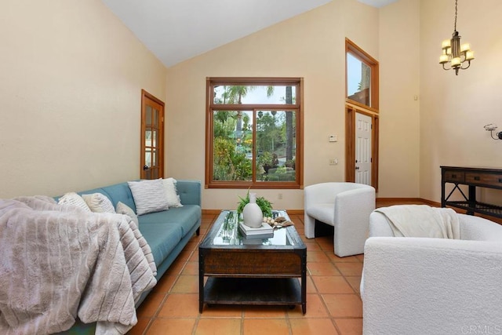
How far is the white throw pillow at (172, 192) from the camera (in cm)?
315.2
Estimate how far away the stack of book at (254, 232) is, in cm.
197.4
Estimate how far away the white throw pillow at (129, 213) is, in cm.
202.1
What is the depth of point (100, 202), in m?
1.822
